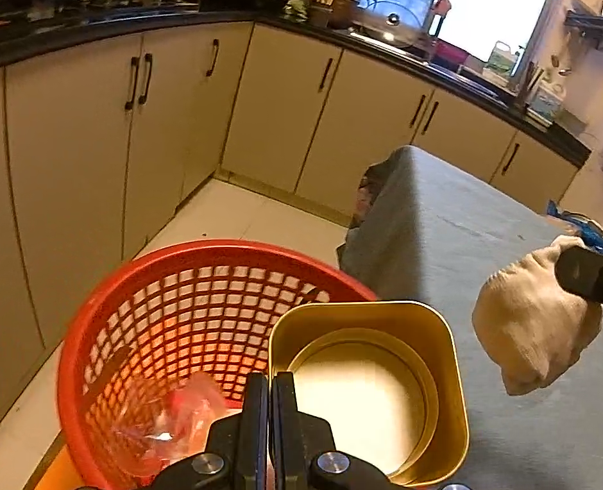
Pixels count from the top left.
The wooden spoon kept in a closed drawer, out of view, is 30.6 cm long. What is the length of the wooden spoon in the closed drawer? 30.6 cm
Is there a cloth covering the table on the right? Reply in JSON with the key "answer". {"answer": "yes"}
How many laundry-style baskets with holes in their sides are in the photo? There is one basket with holes in its sides.
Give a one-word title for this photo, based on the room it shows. Kitchen
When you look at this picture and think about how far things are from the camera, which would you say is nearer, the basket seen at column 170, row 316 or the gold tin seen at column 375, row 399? gold tin
